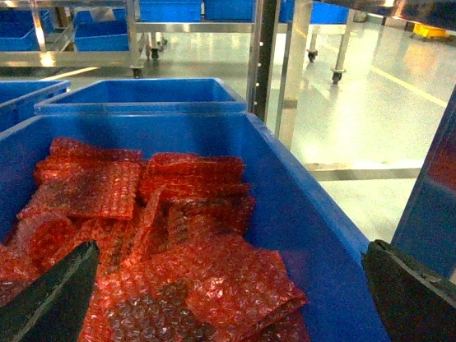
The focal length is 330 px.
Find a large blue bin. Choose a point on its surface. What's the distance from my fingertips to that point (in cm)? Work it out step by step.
Where the fingertips would meet: pixel (228, 249), depth: about 10.1 cm
Large blue bin: pixel (205, 94), depth: about 98.1 cm
Ahead = object depth - fingertip depth = 98.1 - 10.1 = 88.0 cm
Right of the fingertips: about 1.0 cm
Down from the fingertips: about -26.3 cm
Distance = sqrt(ahead^2 + right^2 + down^2) = sqrt(88.0^2 + 1.0^2 + (-26.3)^2) = 91.9 cm
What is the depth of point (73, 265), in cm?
8.4
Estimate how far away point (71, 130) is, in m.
0.52
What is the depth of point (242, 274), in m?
0.26
